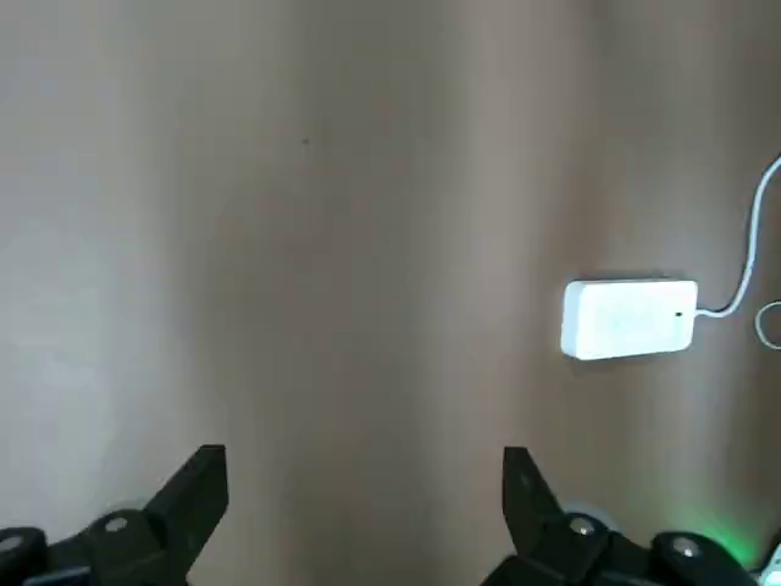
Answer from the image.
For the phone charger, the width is 87 millimetres.
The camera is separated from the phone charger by 527 millimetres.
